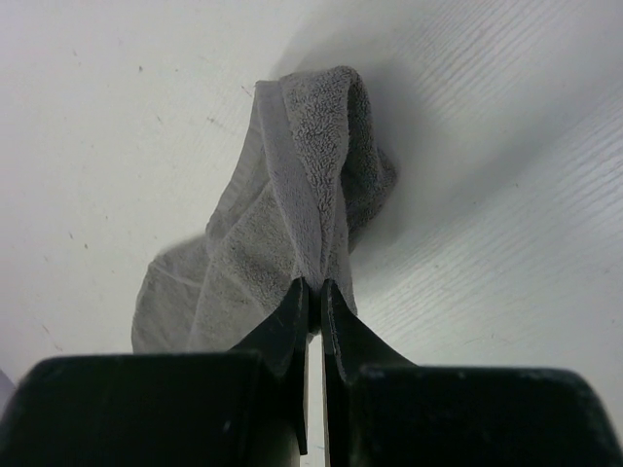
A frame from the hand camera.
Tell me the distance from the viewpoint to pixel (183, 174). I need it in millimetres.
342 millimetres
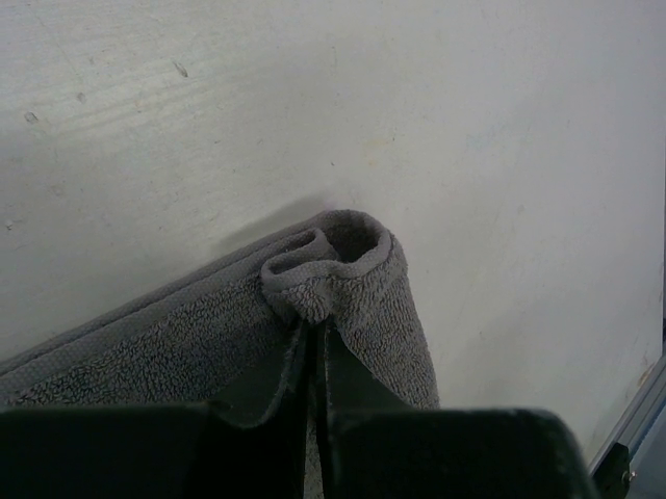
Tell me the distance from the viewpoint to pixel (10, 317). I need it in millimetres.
112 millimetres
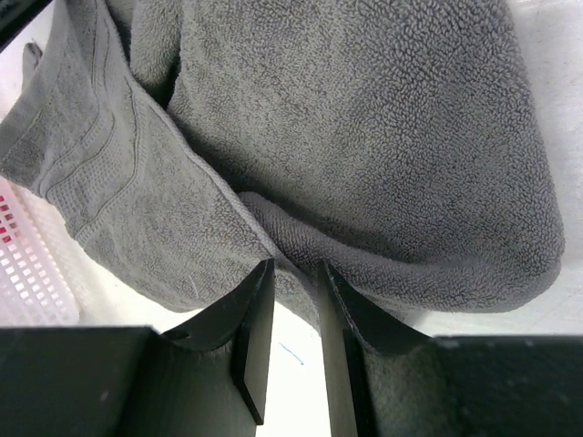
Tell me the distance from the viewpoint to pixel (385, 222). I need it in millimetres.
152 millimetres
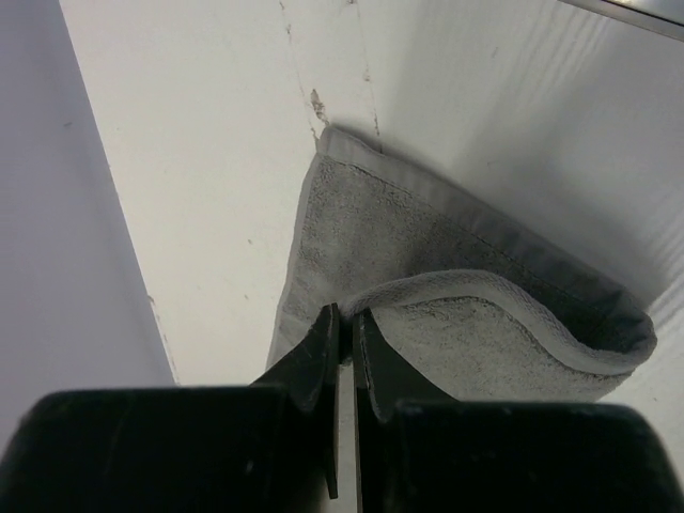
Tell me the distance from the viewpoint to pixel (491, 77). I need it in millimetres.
159 millimetres
